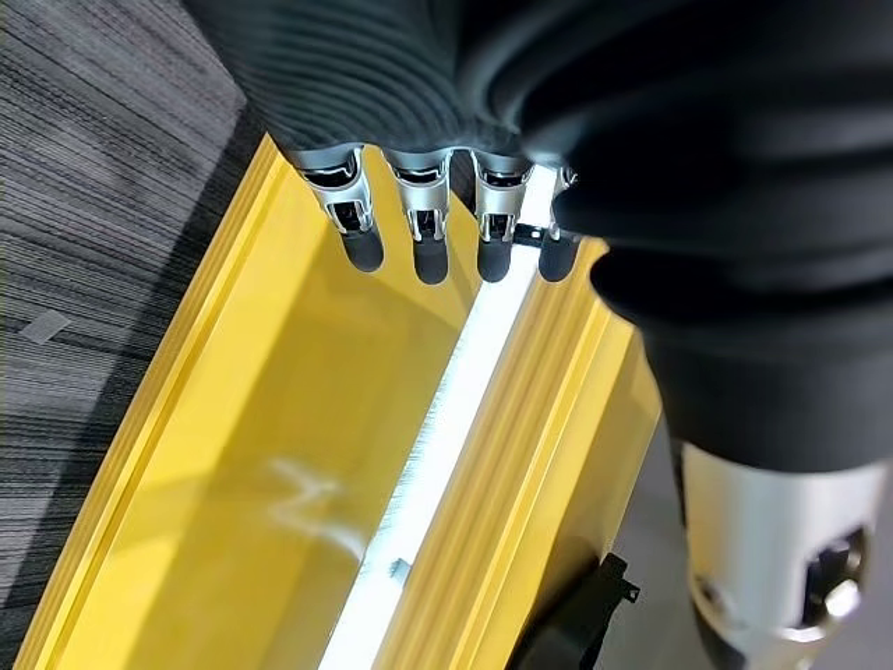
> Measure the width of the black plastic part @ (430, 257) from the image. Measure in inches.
I'd say 0.6 inches.
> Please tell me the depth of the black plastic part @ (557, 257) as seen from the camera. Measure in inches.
Depth: 6.4 inches.
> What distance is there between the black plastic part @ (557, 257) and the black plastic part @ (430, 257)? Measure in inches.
2.0 inches
